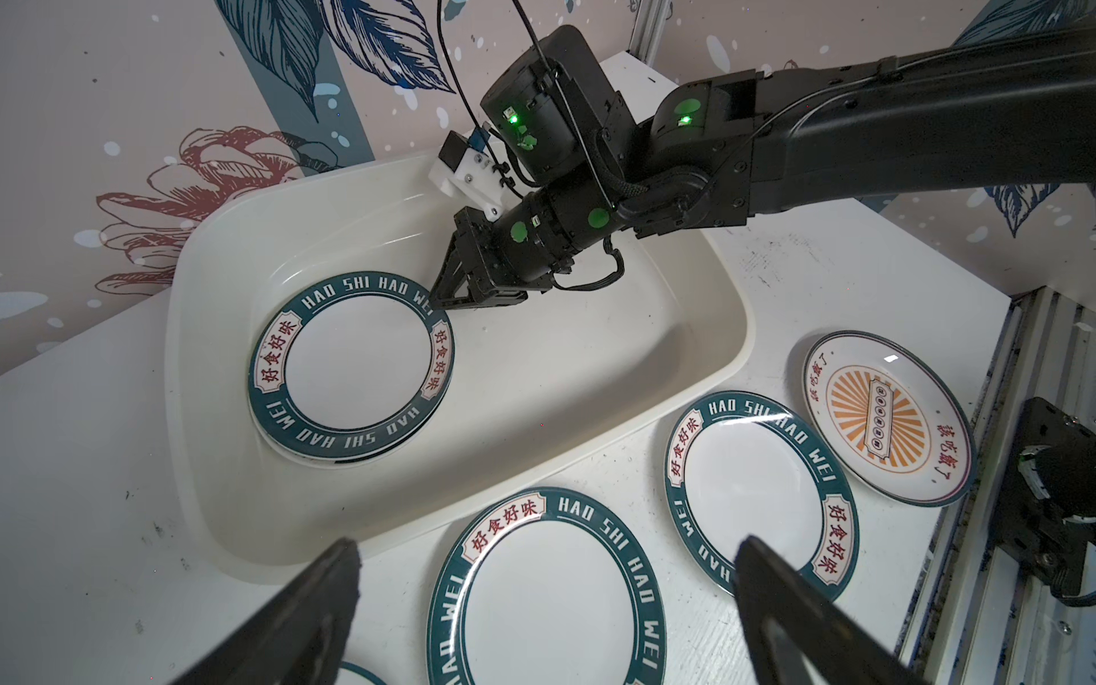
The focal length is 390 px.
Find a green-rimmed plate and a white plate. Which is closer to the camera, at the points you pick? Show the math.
Green-rimmed plate: at (755, 479), depth: about 37.2 cm
White plate: at (888, 417), depth: about 42.0 cm
Compare the depths: 37.2 < 42.0
Answer: green-rimmed plate
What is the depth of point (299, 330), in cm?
37.5
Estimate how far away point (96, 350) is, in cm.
36.7
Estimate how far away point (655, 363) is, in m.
0.419
